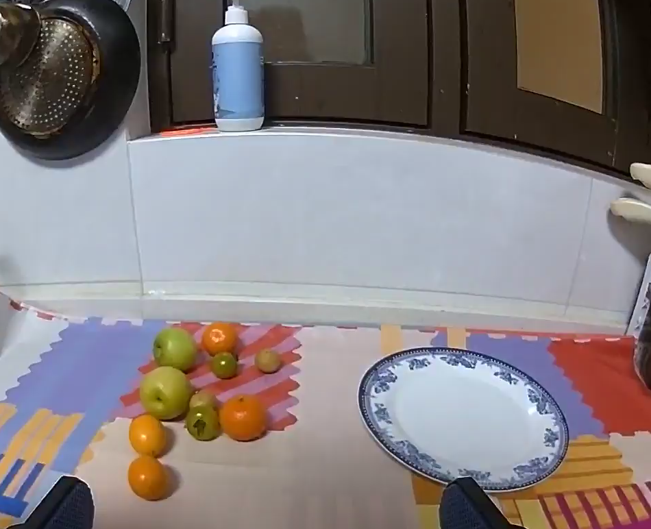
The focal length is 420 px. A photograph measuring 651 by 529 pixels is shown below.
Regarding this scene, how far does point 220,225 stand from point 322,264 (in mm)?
131

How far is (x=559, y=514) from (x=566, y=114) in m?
0.51

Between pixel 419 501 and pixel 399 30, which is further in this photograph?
pixel 399 30

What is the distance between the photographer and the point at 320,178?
48.3 centimetres

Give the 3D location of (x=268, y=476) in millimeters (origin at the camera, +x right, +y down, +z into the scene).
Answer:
(-42, 164, 297)

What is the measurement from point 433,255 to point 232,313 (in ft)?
0.86

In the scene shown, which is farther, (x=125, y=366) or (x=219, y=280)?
(x=219, y=280)

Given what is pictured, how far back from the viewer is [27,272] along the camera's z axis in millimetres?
510

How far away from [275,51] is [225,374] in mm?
410

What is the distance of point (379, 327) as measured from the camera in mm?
522

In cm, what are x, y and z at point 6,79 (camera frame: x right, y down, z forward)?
(-36.9, -25.7, 37.6)

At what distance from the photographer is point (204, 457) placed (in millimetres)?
310

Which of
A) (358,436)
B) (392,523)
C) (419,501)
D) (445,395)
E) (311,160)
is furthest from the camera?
(311,160)

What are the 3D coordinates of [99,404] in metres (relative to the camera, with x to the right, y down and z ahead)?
(-0.227, 0.134, 0.363)

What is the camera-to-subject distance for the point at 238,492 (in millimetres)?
279

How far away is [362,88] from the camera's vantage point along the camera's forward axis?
20.26 inches

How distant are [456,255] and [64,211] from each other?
1.671ft

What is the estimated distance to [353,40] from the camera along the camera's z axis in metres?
0.50

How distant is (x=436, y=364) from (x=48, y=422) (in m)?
0.42

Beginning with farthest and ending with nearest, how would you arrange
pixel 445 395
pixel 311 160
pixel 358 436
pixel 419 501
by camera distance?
pixel 311 160 > pixel 445 395 > pixel 358 436 > pixel 419 501

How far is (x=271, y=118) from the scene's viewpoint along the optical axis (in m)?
0.53

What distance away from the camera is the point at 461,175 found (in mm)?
482

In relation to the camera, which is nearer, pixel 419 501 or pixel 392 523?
pixel 392 523
